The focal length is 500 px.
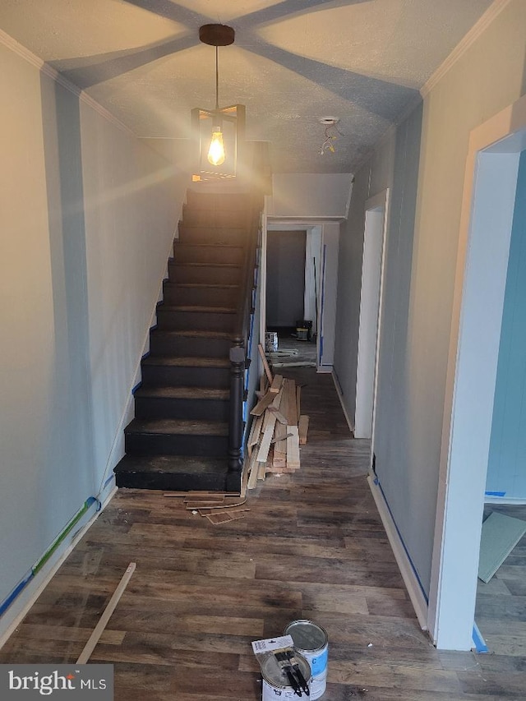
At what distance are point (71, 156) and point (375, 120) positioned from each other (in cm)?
180

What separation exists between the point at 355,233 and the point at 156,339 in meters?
2.22

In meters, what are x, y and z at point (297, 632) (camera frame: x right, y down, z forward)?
(0.14, 1.13, 2.02)

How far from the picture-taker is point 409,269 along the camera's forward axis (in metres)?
2.77

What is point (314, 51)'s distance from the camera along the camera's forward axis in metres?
2.04

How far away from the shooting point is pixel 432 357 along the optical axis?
228 centimetres

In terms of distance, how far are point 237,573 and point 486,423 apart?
4.90 ft

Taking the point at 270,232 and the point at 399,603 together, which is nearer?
the point at 399,603

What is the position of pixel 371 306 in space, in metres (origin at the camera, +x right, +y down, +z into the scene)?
(0.95, -0.38, 4.41)

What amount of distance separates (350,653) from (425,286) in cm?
167

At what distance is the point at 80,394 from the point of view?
292 centimetres

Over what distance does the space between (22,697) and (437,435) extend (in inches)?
75.3

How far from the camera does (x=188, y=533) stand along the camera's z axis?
299cm

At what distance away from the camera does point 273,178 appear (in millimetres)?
5164

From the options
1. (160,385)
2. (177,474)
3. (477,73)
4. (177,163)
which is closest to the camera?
(477,73)

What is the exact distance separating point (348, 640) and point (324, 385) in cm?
425

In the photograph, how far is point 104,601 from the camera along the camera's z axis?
7.88ft

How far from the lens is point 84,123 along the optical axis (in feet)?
9.21

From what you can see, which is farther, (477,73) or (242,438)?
(242,438)

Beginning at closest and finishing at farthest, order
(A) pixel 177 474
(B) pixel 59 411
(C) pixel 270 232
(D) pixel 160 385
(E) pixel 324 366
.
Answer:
1. (B) pixel 59 411
2. (A) pixel 177 474
3. (D) pixel 160 385
4. (E) pixel 324 366
5. (C) pixel 270 232

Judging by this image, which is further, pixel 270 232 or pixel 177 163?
pixel 270 232

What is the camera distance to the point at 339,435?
4625 millimetres

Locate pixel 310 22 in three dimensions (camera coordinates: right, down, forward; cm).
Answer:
(17, -117, 179)
